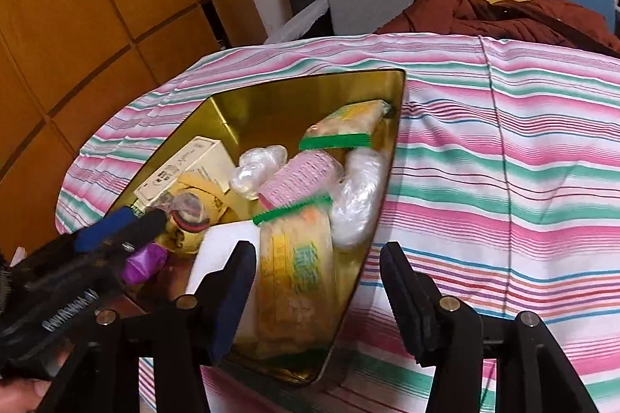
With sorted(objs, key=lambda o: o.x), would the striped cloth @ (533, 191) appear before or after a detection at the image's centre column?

after

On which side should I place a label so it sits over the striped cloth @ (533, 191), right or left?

right

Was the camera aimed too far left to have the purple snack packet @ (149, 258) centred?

no

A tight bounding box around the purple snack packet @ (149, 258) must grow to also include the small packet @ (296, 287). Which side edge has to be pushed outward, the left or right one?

right

